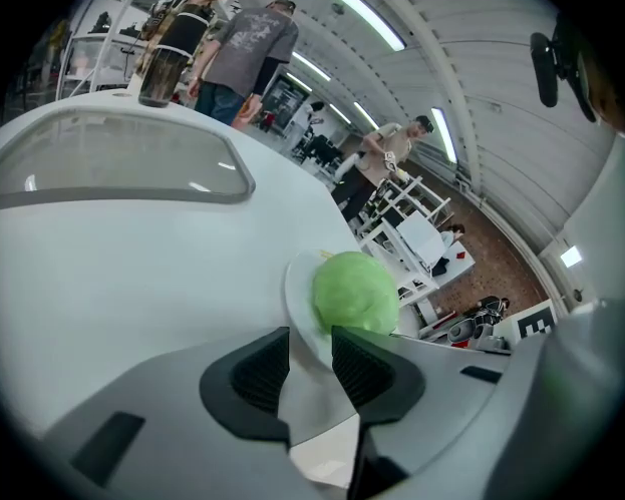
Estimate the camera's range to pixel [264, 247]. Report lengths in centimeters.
around 15.3 cm
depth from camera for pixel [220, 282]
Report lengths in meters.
around 0.101 m
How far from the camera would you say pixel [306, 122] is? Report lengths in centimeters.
around 250.7 cm
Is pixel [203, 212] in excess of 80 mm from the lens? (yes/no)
yes
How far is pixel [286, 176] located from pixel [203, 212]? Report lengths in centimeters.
around 26.1 cm
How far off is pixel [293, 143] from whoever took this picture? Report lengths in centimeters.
around 278.8 cm
